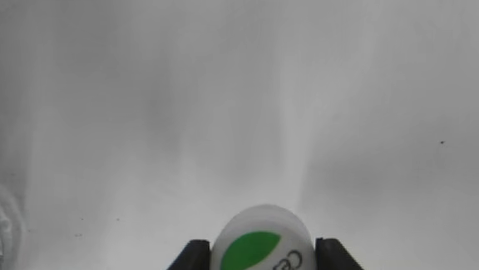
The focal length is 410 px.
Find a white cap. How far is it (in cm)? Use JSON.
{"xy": [262, 263], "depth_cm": 10.7}
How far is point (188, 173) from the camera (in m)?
0.16
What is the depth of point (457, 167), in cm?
14.7
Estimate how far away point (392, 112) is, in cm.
14.6
